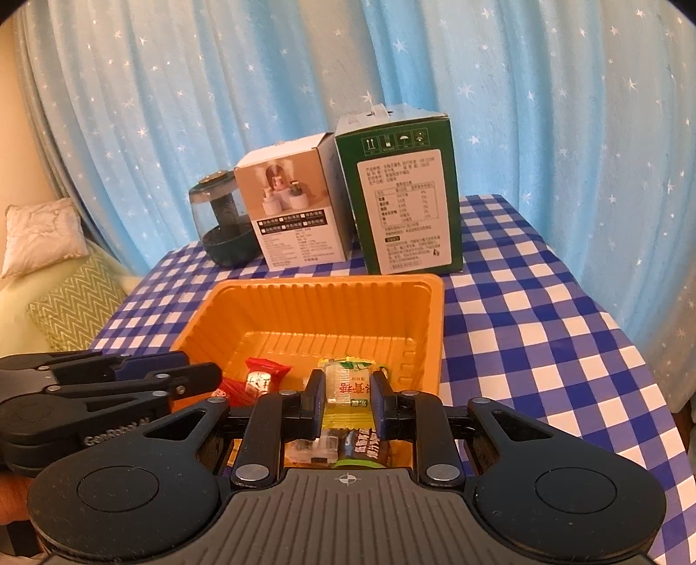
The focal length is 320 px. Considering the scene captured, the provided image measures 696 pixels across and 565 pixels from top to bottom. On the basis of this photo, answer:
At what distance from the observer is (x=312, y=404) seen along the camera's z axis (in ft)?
0.318

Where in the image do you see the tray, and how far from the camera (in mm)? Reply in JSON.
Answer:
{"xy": [326, 285], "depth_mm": 340}

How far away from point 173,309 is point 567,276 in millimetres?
604

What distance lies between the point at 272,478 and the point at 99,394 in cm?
11.4

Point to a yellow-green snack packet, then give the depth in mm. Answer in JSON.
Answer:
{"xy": [348, 383], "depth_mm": 287}

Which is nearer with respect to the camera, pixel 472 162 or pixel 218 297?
pixel 218 297

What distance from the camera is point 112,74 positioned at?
62.1cm

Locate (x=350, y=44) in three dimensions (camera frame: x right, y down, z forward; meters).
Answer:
(0.005, -0.457, 0.446)

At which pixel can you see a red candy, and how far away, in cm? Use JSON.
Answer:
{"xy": [263, 373], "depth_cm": 29.9}

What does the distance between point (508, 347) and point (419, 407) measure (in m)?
0.258

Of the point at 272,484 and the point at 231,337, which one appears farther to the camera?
the point at 231,337

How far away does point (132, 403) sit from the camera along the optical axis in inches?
4.29

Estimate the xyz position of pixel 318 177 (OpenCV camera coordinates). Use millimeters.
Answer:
(-40, -169, 422)

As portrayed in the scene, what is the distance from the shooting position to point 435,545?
38mm

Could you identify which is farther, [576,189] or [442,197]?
[576,189]

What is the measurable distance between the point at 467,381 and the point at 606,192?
0.584m

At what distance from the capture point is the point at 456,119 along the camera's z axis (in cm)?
52.6

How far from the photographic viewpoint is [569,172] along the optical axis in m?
0.526

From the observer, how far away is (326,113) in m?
0.555

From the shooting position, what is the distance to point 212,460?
0.069 metres
